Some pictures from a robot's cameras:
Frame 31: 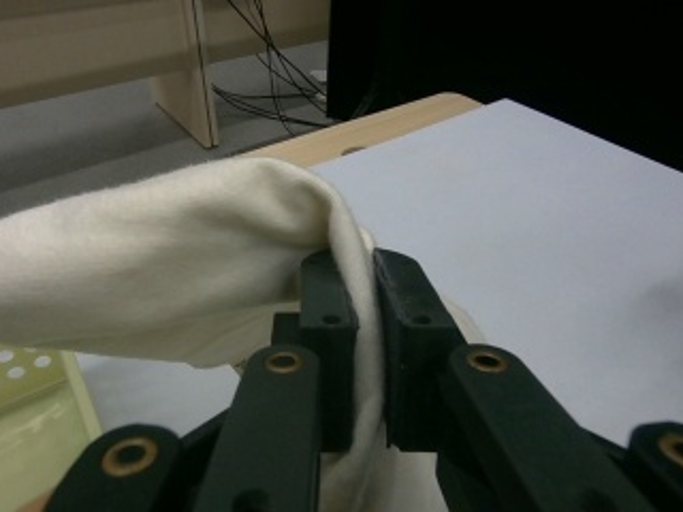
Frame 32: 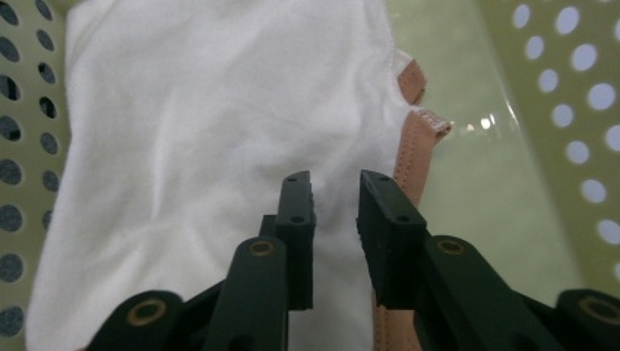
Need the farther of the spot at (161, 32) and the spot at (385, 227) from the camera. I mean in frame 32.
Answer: the spot at (161, 32)
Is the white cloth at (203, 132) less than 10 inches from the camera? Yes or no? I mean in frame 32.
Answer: yes
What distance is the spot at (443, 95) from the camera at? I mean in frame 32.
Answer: 6 inches
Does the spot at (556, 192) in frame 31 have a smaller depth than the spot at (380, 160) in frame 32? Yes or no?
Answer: no
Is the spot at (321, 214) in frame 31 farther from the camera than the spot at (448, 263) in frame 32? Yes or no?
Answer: yes
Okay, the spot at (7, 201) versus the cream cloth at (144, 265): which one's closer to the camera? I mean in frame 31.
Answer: the cream cloth at (144, 265)
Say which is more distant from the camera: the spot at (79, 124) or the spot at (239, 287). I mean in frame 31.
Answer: the spot at (79, 124)
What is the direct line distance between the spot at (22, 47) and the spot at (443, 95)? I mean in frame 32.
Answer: 7 inches
